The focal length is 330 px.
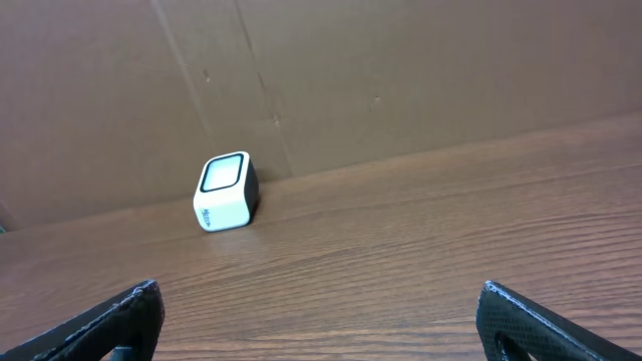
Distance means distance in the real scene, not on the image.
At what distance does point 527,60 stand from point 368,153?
301mm

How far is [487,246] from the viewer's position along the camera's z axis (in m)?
0.353

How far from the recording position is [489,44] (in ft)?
1.708

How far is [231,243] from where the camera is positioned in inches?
19.62

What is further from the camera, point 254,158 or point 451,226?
point 254,158

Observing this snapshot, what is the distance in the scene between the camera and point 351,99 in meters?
0.590

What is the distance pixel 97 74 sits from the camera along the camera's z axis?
2.079 feet

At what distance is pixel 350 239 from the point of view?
43.0 centimetres

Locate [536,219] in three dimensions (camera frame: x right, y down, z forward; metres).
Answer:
(0.251, 0.046, 0.372)

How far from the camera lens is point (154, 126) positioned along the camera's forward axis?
2.191ft

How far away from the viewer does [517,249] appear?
339 mm

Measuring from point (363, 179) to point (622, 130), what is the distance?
1.314 ft

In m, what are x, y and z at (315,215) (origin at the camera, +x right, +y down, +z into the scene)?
(-0.004, 0.056, 0.507)

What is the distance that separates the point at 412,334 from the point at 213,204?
35.9cm

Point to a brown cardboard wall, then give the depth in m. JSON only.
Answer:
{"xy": [401, 71], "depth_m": 0.557}

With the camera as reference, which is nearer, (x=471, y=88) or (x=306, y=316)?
(x=306, y=316)

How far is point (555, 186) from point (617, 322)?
0.210 metres

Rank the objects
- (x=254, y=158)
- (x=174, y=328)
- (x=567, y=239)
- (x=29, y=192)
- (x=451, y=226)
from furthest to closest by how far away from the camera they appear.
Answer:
1. (x=29, y=192)
2. (x=254, y=158)
3. (x=451, y=226)
4. (x=174, y=328)
5. (x=567, y=239)
